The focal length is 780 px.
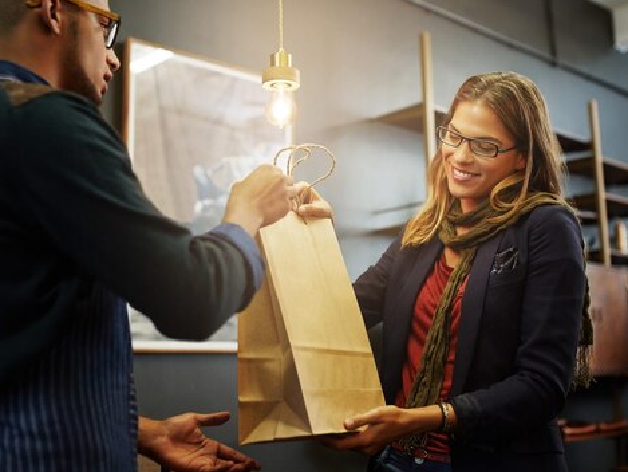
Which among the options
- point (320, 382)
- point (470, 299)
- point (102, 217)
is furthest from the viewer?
point (470, 299)

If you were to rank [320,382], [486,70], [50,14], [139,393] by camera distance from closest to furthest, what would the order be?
[50,14], [320,382], [139,393], [486,70]

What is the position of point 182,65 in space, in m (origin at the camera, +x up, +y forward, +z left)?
(0.75, 3.39, 0.58)

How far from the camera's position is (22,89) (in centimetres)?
99

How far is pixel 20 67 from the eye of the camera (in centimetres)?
109

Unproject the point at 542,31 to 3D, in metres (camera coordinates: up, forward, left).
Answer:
(1.49, 5.67, -1.67)

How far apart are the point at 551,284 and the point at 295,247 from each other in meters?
0.55

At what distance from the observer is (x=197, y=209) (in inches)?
133

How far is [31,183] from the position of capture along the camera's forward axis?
3.06ft

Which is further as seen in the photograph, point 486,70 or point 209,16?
point 486,70

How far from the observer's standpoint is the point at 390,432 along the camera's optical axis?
58.7 inches

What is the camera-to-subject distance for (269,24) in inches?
151

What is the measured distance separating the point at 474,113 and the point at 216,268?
1039 mm

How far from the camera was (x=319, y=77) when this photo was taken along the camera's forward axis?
4032 mm

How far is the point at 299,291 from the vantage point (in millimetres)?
1499

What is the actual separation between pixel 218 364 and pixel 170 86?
123 centimetres

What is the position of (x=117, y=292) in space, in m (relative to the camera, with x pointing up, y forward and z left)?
(-0.07, 0.97, 0.25)

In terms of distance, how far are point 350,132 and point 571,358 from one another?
8.67ft

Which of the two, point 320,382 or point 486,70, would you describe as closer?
point 320,382

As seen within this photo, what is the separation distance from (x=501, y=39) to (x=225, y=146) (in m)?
2.58

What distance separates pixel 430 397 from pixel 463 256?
1.11ft

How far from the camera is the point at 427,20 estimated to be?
15.6ft

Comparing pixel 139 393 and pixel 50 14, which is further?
pixel 139 393
